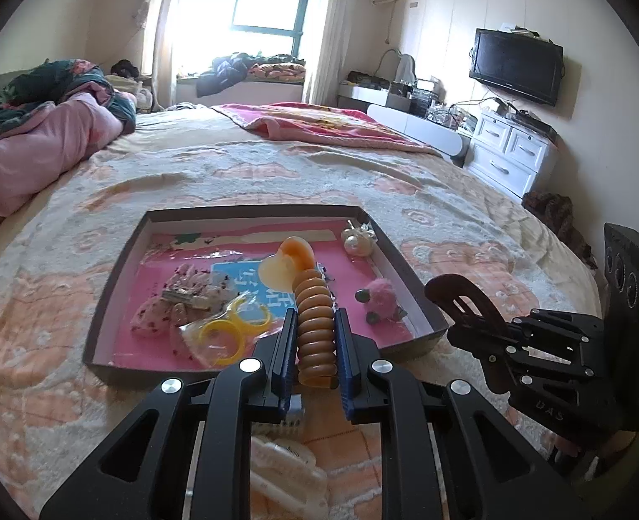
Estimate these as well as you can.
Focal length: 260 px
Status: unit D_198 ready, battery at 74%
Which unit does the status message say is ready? The unit that is ready is D_198.
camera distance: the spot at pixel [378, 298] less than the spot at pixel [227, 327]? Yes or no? No
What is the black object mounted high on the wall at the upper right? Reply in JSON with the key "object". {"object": "television"}
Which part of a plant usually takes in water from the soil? The roots
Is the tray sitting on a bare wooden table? No, the tray is sitting on a bed.
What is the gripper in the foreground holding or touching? An orange-tan spiral hair tie
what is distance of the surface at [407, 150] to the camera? Around 90.8 cm
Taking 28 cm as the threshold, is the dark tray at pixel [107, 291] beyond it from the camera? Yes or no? No
